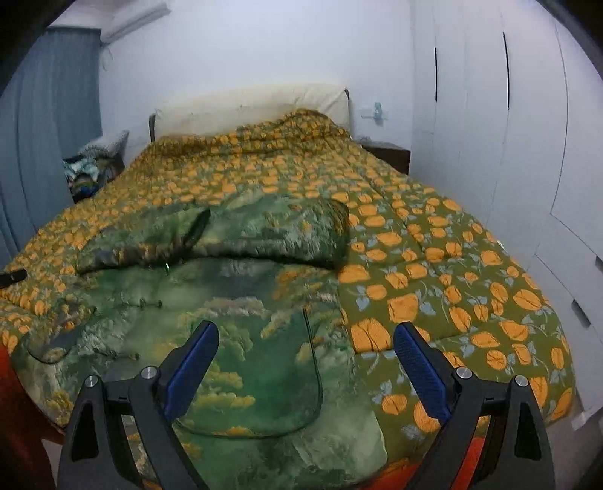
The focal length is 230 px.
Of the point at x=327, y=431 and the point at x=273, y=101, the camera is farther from the point at x=273, y=101.
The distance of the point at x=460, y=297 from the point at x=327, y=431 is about 281 millimeters.
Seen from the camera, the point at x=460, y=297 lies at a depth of 296 millimeters.
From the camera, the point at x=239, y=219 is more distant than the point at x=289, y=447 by 309 millimeters.
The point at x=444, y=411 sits 54 millimeters from the camera.
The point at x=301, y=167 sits 947 millimeters from the camera.
